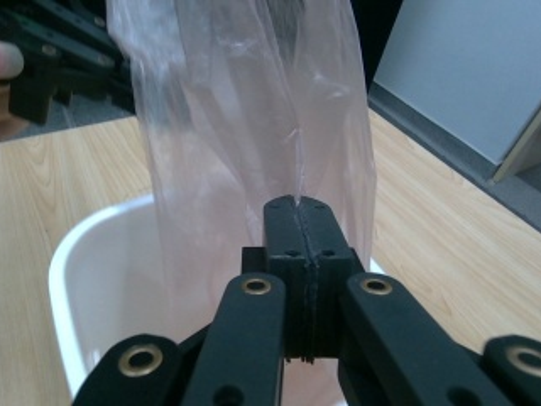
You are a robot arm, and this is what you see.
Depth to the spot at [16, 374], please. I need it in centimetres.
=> 25.4 centimetres
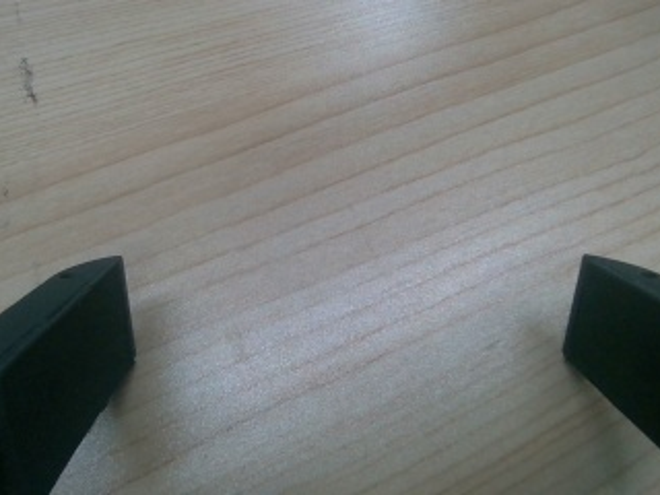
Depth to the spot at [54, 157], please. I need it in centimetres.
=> 11.3 centimetres
